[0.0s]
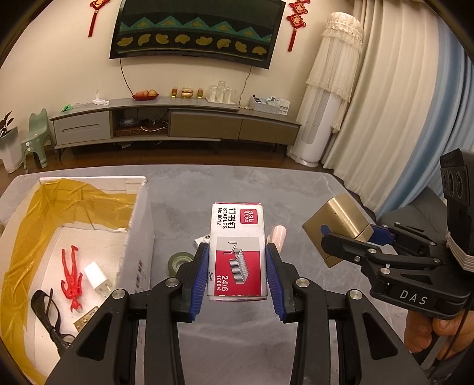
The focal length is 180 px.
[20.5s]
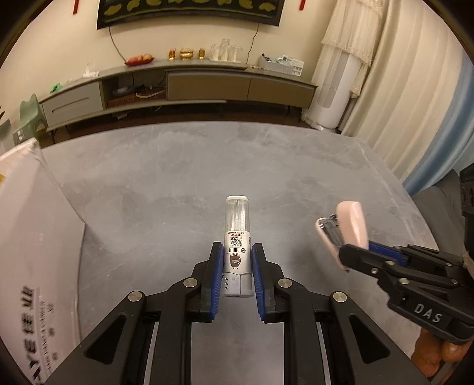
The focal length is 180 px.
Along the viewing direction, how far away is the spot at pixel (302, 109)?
1465 millimetres
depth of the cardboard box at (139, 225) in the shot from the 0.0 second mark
186 millimetres
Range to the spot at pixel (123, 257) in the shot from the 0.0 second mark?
131 millimetres
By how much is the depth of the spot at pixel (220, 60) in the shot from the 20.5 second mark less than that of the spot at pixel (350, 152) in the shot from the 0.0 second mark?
492 millimetres
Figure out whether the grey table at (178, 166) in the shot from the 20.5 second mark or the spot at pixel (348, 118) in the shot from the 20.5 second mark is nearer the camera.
the grey table at (178, 166) in the shot from the 20.5 second mark
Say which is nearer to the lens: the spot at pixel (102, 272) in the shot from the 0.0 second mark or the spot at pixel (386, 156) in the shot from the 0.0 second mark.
the spot at pixel (102, 272) in the shot from the 0.0 second mark
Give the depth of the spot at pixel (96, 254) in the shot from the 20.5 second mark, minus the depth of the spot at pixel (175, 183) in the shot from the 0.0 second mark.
-280 millimetres
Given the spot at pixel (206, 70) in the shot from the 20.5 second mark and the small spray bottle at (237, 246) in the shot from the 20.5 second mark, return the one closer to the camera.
the small spray bottle at (237, 246) in the shot from the 20.5 second mark
